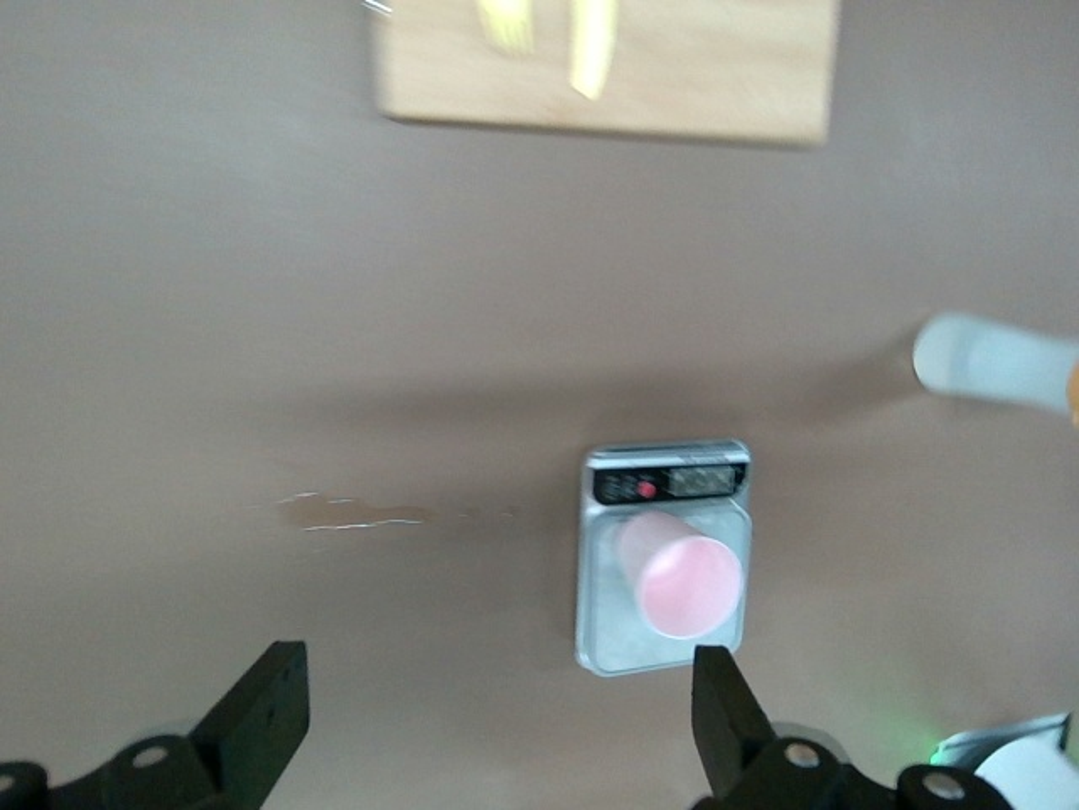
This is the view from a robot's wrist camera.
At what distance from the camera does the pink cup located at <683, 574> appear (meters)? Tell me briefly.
The pink cup located at <683, 574> sits 0.450 meters from the camera.
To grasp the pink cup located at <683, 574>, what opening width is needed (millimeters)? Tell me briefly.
The pink cup located at <683, 574> is approximately 97 millimeters in width.
